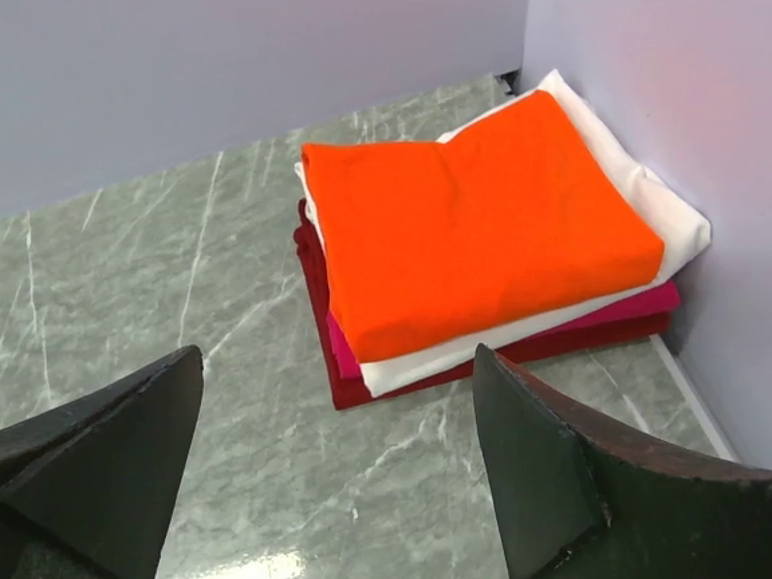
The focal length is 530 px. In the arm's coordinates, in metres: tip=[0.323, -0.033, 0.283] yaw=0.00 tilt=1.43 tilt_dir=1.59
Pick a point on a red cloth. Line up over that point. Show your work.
Red cloth: at (350, 393)
Going straight down, the gripper lands at: (420, 519)
Offset right in the picture ≈ -0.049 m
Offset up in the picture ≈ 0.093 m
Picture right, in the arm's axes = (cos(yaw), sin(yaw)) = (cos(0.00), sin(0.00)) = (1.000, 0.000)
Picture up, in the arm's axes = (-sin(yaw), cos(yaw)) = (0.000, 1.000)
Move = offset right × picture right + offset up × picture up = -0.049 × (1.000, 0.000) + 0.093 × (0.000, 1.000) = (-0.049, 0.093) m
Goal = tip + move = (0.323, -0.033) + (-0.049, 0.093) = (0.274, 0.060) m
Distance to move = √((-0.049)² + 0.093²) = 0.105 m
Lined up already (within 0.02 m)? 0.105 ≥ 0.02, so no
